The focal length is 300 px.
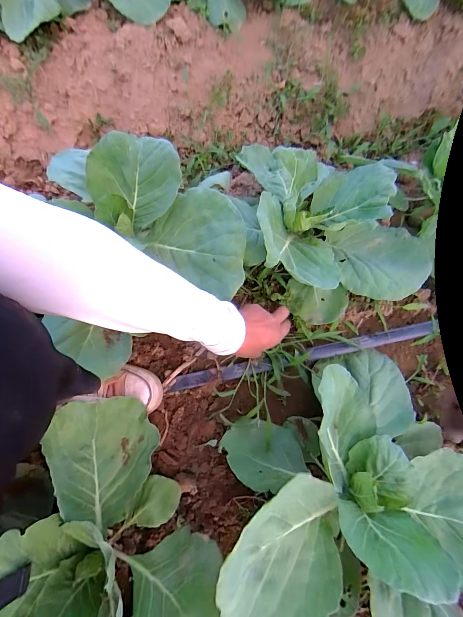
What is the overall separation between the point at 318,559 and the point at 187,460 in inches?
8.27

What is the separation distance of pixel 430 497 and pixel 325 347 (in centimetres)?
23.8

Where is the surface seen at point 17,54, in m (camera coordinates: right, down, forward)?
(-0.515, -0.611, 0.723)

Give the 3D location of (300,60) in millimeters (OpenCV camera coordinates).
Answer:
(180, -646, 785)

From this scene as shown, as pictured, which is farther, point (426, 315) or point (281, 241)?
point (426, 315)

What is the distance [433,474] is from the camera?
41.5 centimetres

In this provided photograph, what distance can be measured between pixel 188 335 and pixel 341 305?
0.277m

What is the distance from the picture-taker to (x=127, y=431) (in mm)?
443

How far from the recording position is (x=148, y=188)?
0.450 meters

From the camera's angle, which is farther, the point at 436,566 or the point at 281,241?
the point at 281,241

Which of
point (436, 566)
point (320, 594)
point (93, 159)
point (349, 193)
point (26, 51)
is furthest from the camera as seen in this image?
point (26, 51)

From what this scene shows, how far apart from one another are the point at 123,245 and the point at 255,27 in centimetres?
88.3

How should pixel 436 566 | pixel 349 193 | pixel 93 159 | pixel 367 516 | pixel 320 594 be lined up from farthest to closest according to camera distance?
pixel 349 193
pixel 93 159
pixel 367 516
pixel 320 594
pixel 436 566

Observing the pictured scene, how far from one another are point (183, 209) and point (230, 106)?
49.3 cm

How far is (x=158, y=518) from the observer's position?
1.353 feet

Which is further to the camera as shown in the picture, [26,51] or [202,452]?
[26,51]

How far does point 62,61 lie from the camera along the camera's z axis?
2.416ft

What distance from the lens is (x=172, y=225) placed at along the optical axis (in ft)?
1.511

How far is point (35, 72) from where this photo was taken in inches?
28.87

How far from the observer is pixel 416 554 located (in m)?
0.317

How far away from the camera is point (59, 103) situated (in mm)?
737

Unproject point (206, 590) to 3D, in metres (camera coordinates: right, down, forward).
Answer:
(-0.027, 0.306, 0.327)

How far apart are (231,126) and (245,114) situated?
0.046 metres
